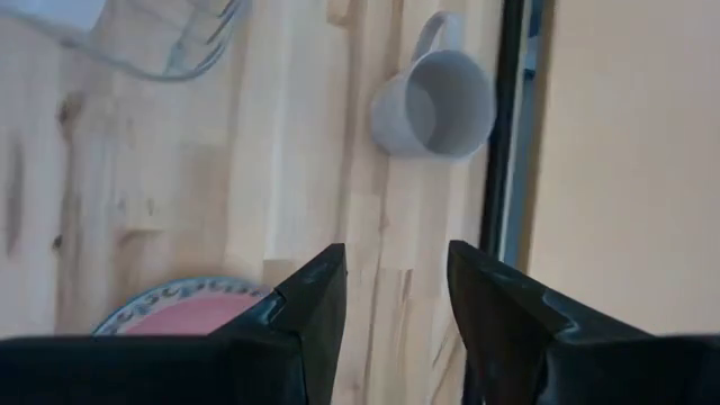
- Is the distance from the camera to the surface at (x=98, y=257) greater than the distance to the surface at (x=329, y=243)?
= no
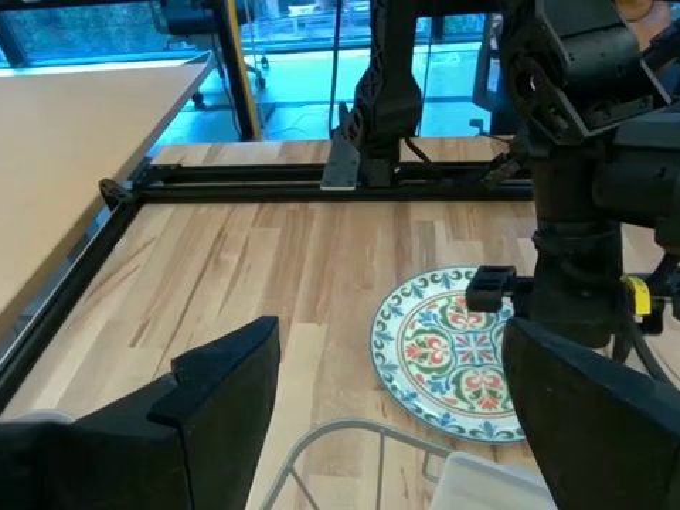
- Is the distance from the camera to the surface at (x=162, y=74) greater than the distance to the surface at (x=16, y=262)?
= yes
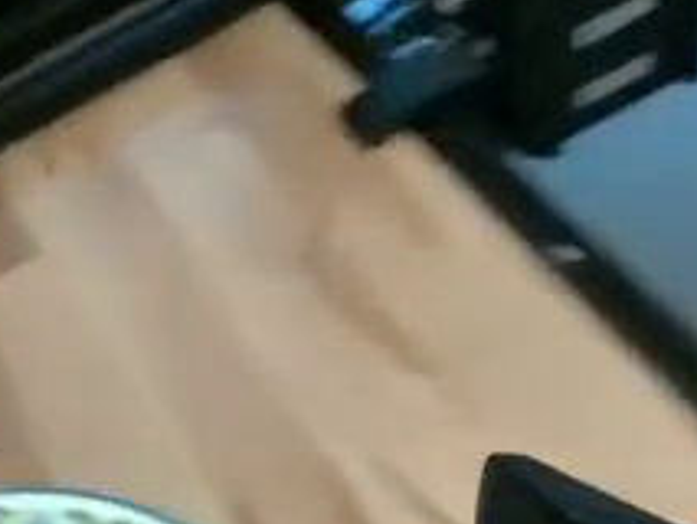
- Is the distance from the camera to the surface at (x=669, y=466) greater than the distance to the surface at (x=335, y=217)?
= no
